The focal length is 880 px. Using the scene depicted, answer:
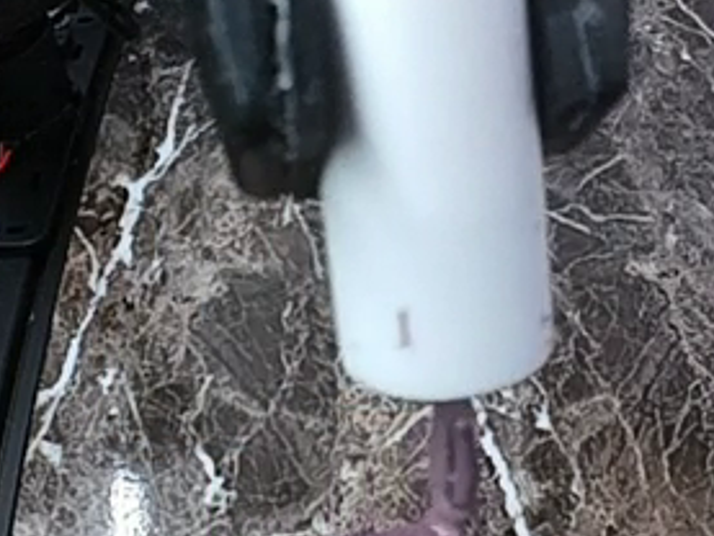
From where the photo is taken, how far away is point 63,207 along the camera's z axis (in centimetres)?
44.5

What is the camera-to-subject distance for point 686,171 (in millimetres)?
440

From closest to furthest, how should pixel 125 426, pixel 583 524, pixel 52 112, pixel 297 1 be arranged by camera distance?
pixel 297 1
pixel 583 524
pixel 125 426
pixel 52 112

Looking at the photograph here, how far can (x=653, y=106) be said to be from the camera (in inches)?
18.61

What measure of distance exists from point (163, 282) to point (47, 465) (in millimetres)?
104

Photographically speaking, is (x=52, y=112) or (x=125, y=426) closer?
(x=125, y=426)

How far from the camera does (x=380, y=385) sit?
0.062 m

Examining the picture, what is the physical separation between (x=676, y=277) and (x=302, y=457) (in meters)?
0.193

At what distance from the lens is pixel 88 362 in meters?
0.383

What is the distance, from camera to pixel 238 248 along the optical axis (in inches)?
16.56

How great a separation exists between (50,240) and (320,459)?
184 millimetres

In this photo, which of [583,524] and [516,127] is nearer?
[516,127]

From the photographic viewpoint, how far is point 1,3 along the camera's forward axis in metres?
0.378

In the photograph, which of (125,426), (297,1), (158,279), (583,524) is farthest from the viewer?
(158,279)

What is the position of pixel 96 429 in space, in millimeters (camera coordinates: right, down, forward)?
(-111, 69, 362)

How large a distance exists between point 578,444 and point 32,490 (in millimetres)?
226

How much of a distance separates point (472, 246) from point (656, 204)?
0.397 m

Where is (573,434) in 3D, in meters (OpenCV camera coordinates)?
(0.088, 0.068, 0.350)

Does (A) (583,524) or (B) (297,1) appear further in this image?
(A) (583,524)

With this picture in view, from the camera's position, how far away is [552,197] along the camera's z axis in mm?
432

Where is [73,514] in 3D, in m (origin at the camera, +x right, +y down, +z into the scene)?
(-0.115, 0.100, 0.337)

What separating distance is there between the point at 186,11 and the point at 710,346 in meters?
0.365

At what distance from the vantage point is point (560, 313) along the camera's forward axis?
38.9cm
